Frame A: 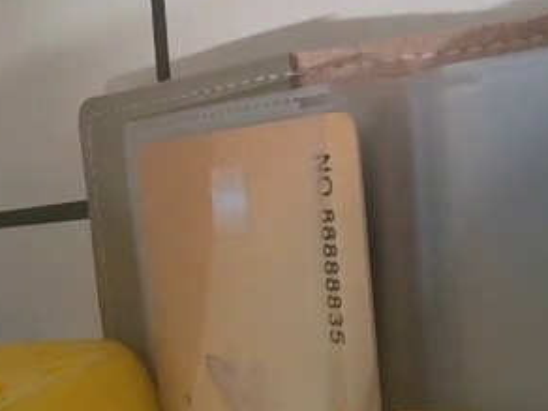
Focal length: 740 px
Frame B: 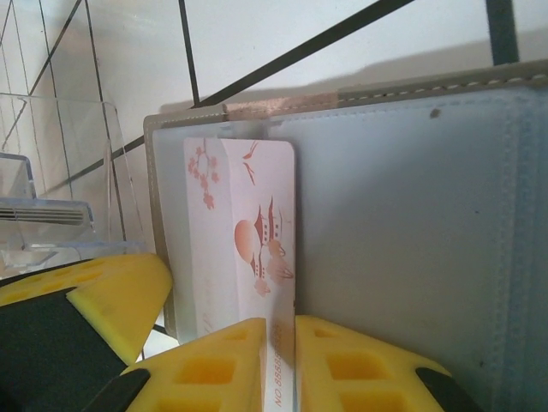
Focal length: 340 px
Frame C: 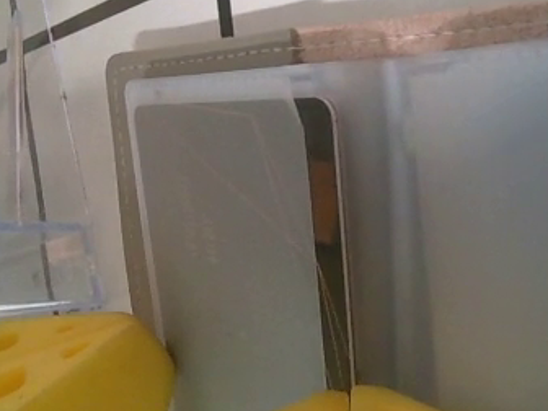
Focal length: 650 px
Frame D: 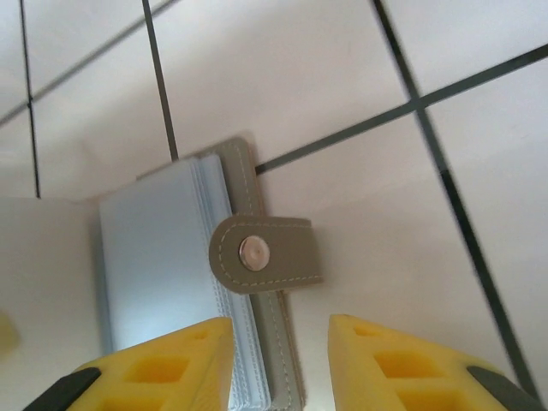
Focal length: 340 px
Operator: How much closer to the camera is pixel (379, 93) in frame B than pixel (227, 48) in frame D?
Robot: 0.07 m.
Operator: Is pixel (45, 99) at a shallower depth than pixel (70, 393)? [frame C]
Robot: No.
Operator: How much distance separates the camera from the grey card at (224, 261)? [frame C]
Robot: 0.12 m.
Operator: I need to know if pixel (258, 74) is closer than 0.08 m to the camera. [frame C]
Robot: No.
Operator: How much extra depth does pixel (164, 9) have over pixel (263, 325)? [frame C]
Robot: 0.02 m.
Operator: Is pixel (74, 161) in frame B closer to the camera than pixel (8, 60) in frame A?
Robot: No.
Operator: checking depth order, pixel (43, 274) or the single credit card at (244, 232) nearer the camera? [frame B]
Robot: The single credit card at (244, 232).
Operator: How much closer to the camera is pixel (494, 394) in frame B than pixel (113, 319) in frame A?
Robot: 0.08 m.
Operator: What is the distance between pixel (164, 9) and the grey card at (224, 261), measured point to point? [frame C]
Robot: 0.06 m.
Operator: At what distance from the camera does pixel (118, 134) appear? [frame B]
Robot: 0.19 m.
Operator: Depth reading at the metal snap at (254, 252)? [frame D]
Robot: 0.09 m.
